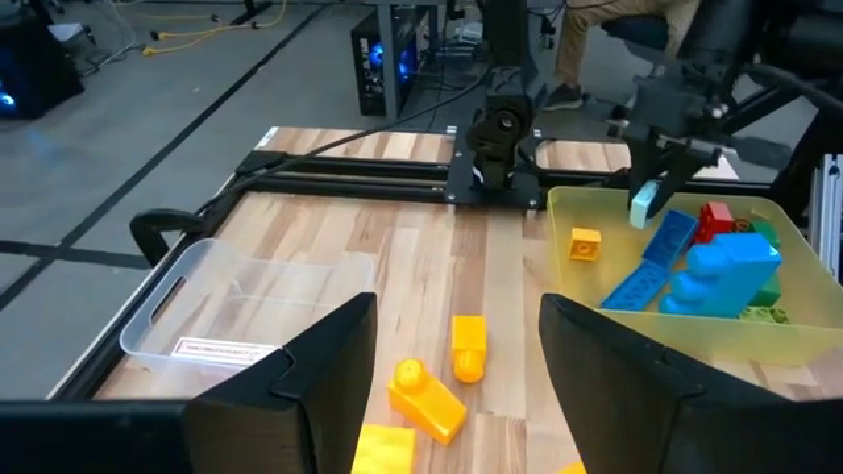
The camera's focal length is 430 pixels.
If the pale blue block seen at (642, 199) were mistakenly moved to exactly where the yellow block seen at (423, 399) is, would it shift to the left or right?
left
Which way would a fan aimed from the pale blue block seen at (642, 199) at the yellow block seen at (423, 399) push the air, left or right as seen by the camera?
left
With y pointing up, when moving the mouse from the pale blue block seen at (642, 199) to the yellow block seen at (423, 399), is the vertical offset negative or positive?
negative
